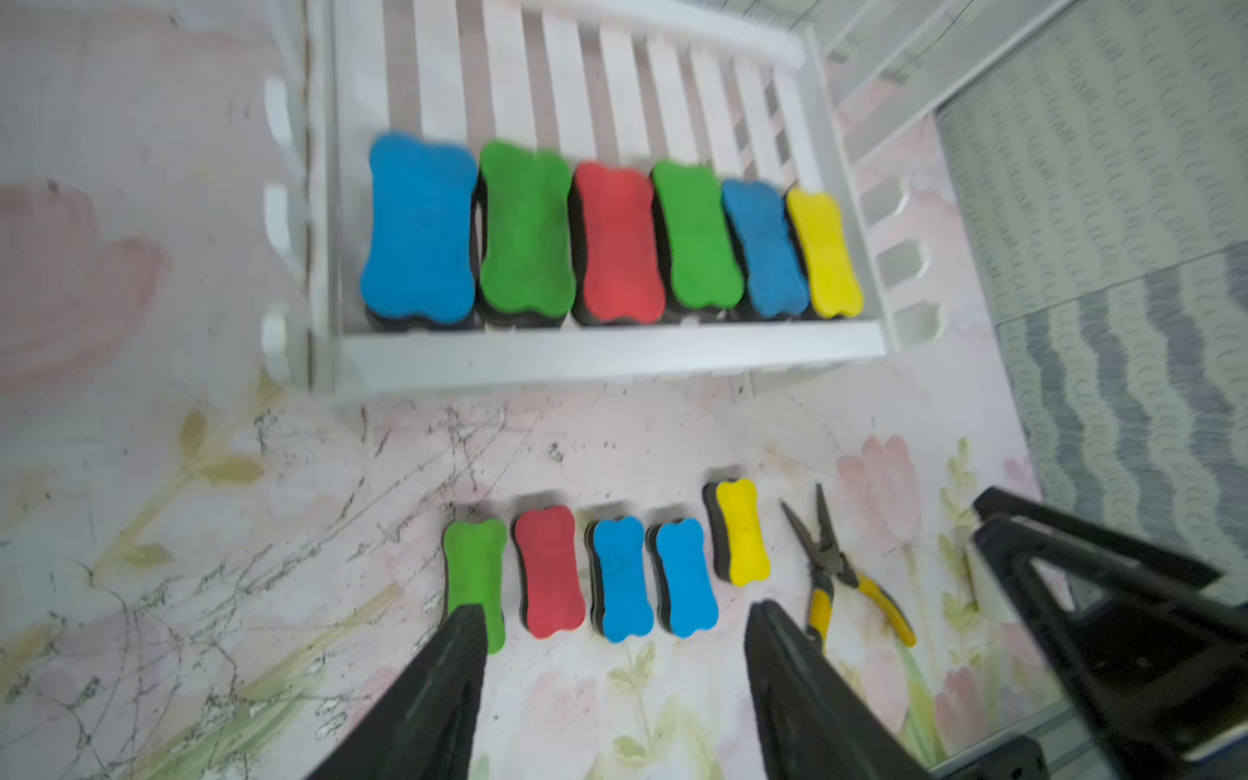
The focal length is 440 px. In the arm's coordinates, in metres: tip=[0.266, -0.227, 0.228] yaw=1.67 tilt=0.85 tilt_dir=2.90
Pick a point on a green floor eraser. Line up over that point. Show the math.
Green floor eraser: pixel (476, 572)
Where the gripper would land: (501, 568)
Gap right in the image ≈ -0.015 m
Gap up in the image ≈ -0.001 m
Image right, in the arm's axes = (cos(yaw), sin(yaw)) = (cos(1.67), sin(1.67)) = (-0.099, 0.995)
Image up, in the arm's axes = (-sin(yaw), cos(yaw)) = (-0.995, -0.099)
Move = gap right · image right + gap up · image up = -0.015 · (-0.099, 0.995) + (-0.001) · (-0.995, -0.099) = (0.002, -0.015) m
Goal = tip + move = (0.266, -0.227) + (0.002, -0.015) = (0.268, -0.242) m
Distance to move = √(0.002² + (-0.015)²) = 0.015 m
Lined up to begin with (within 0.02 m)? 0.015 < 0.02, so yes
